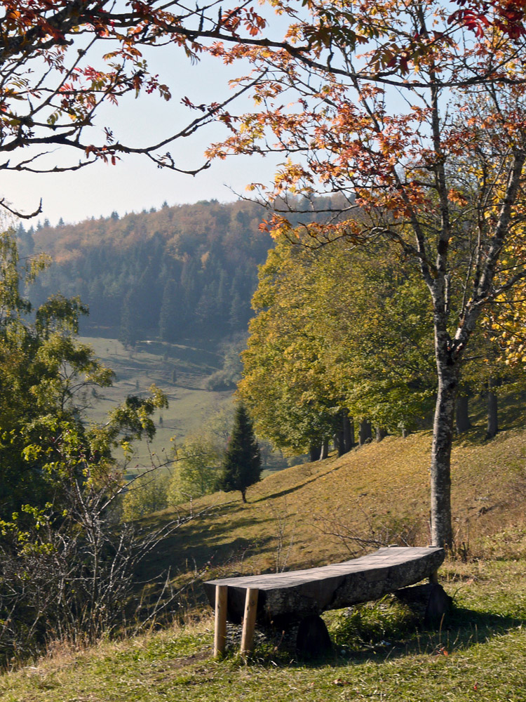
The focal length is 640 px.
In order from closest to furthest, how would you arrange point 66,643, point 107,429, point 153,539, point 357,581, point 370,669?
point 370,669 → point 357,581 → point 66,643 → point 153,539 → point 107,429

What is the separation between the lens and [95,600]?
8.32 metres

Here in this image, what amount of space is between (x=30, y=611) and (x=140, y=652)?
14.1m

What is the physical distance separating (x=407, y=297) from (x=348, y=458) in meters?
13.2

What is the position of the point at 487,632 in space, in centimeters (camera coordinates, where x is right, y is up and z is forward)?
(212, -266, 601)

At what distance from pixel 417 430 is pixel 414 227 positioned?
2452 centimetres

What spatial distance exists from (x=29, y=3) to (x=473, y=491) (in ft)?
70.4

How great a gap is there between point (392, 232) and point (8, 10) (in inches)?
254

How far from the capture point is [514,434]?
25.4 metres

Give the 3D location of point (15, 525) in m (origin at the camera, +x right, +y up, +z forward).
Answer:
(-4.16, -2.93, 10.67)

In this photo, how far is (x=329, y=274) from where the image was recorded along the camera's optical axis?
31078 mm

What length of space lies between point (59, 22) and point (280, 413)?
3554 centimetres

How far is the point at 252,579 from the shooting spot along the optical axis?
642cm

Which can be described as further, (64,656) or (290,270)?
(290,270)

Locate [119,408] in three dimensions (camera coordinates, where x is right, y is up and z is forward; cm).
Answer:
(-514, -207, 2277)

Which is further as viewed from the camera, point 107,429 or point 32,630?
point 107,429

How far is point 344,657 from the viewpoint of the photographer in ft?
19.0

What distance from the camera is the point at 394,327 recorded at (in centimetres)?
2650

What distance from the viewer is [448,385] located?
32.2 ft

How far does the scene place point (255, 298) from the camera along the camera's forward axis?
131 feet

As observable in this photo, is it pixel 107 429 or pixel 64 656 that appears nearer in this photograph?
pixel 64 656

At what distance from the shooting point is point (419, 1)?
9.57 metres

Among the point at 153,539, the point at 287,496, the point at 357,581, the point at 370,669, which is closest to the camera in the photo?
the point at 370,669
